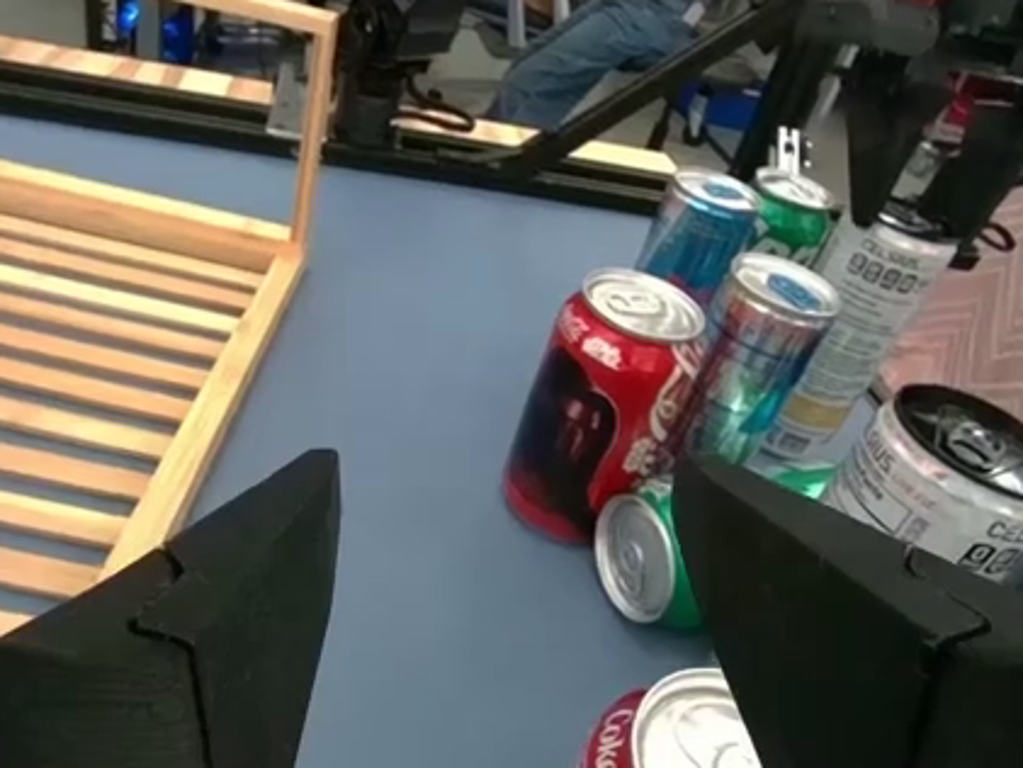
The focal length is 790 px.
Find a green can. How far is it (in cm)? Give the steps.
Pixel: (640, 567)
Endpoints: (627, 495), (655, 623)
Apparent size = √((655 - 627)² + (623 - 495)²) = 131 px
Physical size ≈ 5.6 cm
Distance from the camera = focal length · physical size / apparent size = 790 · 5.6 / 131 = 33.8 cm
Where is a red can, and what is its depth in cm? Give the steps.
Pixel: (598, 438)
Endpoints: (564, 540), (652, 277)
Apparent size = √((652 - 564)² + (540 - 277)²) = 277 px
Physical size ≈ 13.1 cm
Distance from the camera = focal length · physical size / apparent size = 790 · 13.1 / 277 = 37.4 cm
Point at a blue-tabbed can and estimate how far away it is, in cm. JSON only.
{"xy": [705, 222], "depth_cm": 41.7}
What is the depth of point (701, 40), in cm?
64.4
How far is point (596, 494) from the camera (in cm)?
36.0
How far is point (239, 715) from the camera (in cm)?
6.8
